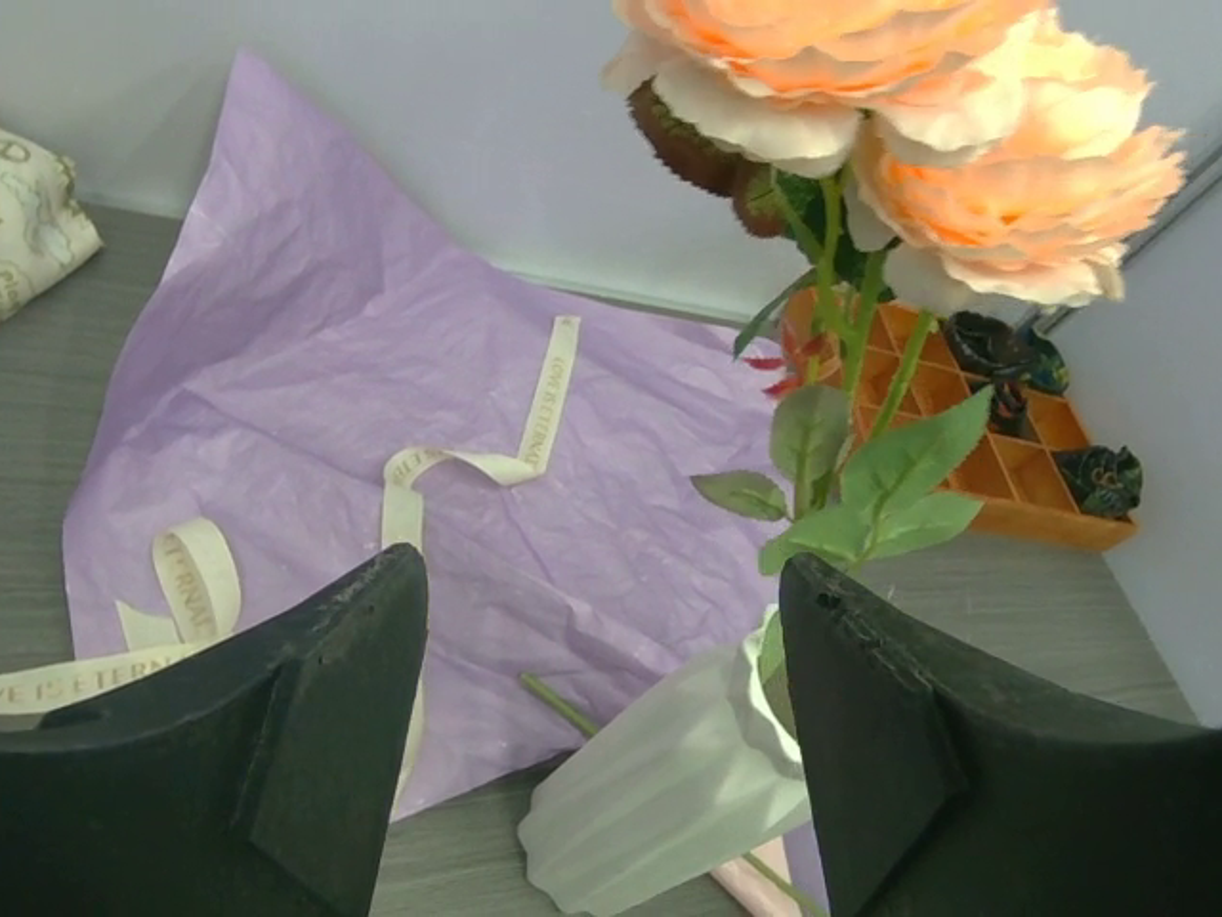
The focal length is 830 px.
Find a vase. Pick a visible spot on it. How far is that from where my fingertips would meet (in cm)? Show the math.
Where the fingertips would meet: at (598, 563), depth ≈ 14.9 cm
Vase: at (676, 791), depth ≈ 33.1 cm
Forward = object depth - fingertip depth = 33.1 - 14.9 = 18.2 cm
Right of the fingertips ≈ 2.8 cm
Down from the fingertips ≈ 11.4 cm
Distance = √(forward² + right² + down²) = √(18.2² + 2.8² + 11.4²) = 21.7 cm
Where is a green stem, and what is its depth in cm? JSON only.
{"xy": [537, 686], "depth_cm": 48.9}
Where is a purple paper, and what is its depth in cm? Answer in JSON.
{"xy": [335, 344], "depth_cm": 60.3}
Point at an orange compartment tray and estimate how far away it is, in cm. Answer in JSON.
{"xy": [1009, 476], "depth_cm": 79.7}
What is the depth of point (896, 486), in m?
0.229
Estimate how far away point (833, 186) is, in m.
0.172
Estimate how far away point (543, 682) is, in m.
0.492
